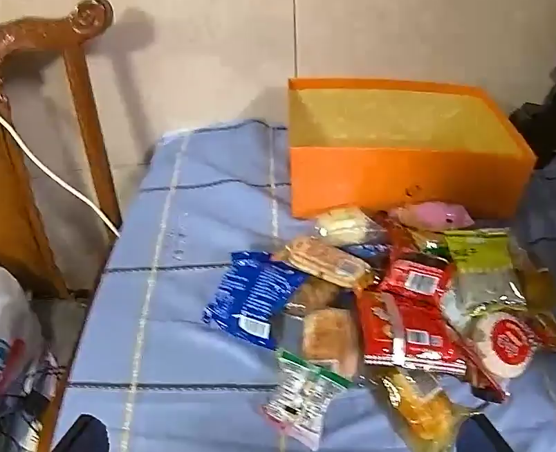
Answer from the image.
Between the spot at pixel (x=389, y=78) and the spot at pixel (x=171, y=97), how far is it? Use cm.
39.3
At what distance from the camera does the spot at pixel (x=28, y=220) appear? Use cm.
71.6
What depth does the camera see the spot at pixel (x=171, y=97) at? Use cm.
75.4
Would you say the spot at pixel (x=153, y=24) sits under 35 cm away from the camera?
no
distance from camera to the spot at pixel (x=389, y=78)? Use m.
0.706
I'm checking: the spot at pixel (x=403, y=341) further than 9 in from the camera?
yes
